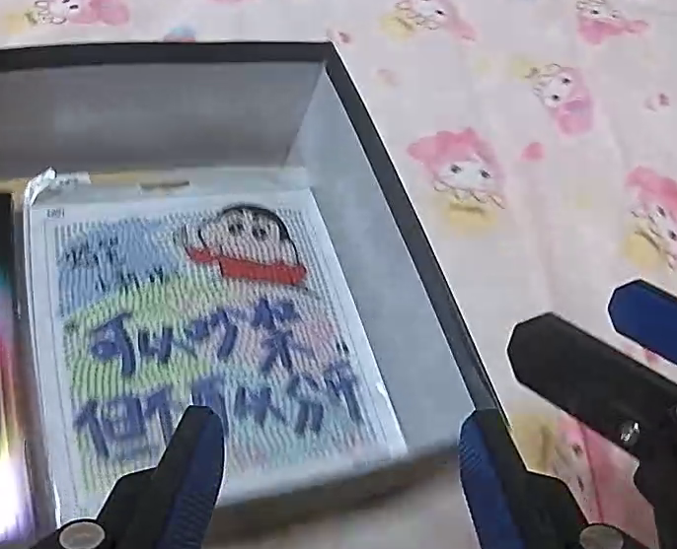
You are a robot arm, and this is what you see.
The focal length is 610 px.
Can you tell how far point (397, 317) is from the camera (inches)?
I'd say 11.7 inches.

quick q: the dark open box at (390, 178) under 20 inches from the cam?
Yep.

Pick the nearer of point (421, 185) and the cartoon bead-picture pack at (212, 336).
That would be the cartoon bead-picture pack at (212, 336).

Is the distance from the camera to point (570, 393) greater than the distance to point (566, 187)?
Nope.

